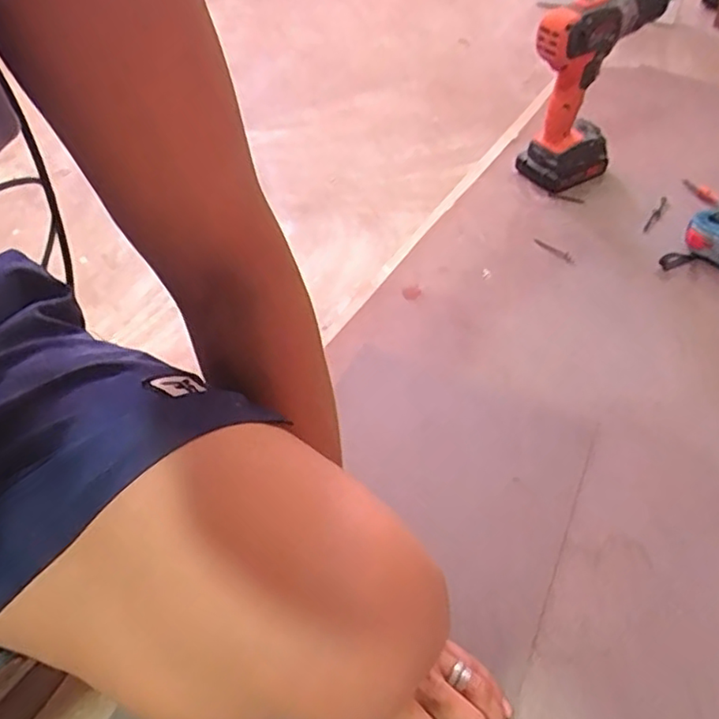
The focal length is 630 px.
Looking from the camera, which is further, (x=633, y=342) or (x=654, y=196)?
(x=654, y=196)

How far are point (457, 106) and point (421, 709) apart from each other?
1155 millimetres

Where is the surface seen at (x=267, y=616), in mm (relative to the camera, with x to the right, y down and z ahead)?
(-35, 99, 246)

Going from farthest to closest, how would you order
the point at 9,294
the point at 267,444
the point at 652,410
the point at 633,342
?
the point at 633,342, the point at 652,410, the point at 9,294, the point at 267,444

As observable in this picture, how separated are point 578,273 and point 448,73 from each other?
76.2cm

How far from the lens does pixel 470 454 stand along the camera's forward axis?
564 millimetres

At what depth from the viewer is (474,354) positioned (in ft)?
2.14

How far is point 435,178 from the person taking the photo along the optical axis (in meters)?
1.08

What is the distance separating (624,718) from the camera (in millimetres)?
423

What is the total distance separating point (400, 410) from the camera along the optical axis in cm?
60.0

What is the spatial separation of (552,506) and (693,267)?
0.38 meters

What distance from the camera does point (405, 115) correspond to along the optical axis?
1.19 m

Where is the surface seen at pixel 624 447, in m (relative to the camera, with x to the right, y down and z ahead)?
(0.236, 0.078, 0.562)

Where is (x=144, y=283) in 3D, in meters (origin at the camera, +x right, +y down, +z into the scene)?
(-0.308, -0.109, 0.907)

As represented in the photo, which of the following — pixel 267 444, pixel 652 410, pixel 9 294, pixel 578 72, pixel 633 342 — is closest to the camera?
pixel 267 444

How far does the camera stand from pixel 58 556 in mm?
284

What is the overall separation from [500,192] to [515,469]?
1.550 ft

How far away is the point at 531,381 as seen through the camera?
2.039 feet

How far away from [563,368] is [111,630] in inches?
19.01

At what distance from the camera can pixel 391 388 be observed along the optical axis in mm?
622

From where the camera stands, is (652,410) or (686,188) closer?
(652,410)

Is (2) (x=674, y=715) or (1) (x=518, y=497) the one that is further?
(1) (x=518, y=497)

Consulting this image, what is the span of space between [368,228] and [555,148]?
30.4 centimetres
